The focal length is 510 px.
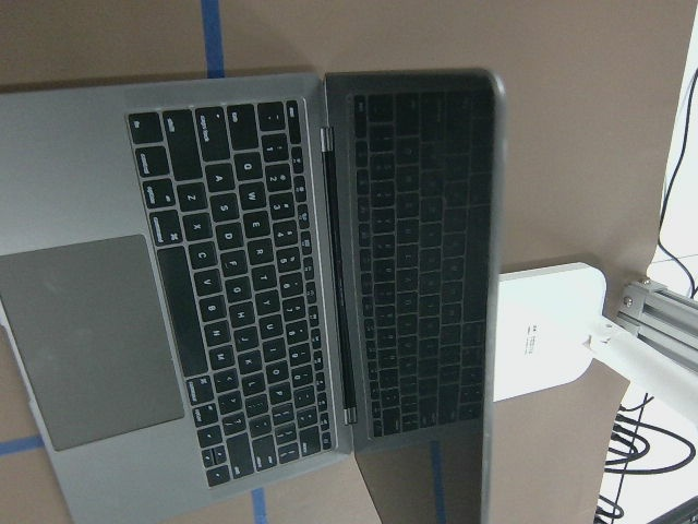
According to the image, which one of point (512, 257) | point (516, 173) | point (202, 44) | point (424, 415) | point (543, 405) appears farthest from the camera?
point (543, 405)

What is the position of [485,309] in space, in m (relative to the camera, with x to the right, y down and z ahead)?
(0.049, 0.016, 0.181)

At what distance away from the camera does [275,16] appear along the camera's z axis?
30.5cm

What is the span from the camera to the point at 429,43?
1.128 ft

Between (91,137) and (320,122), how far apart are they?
0.137 metres

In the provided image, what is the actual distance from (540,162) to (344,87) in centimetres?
19.0

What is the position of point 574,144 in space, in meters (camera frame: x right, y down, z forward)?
(0.185, -0.098, 0.415)

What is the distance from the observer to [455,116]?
0.167 metres

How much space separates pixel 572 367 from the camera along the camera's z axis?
18.95 inches

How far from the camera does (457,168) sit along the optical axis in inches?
6.91

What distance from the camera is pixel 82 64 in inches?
10.94

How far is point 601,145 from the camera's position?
42.6 cm

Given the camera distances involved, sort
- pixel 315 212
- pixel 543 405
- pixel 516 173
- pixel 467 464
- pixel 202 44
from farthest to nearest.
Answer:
pixel 543 405, pixel 516 173, pixel 315 212, pixel 202 44, pixel 467 464

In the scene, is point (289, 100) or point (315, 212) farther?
point (315, 212)

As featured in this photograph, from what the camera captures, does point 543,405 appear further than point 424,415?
Yes

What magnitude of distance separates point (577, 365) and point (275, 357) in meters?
0.294

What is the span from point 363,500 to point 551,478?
0.730ft

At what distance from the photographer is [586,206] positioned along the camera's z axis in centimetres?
44.1

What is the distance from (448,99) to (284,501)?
0.370 metres

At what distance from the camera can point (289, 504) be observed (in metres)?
0.427

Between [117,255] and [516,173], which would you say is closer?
[117,255]

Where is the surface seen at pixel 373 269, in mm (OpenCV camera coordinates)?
(16, 3, 325)

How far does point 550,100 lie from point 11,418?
443 millimetres
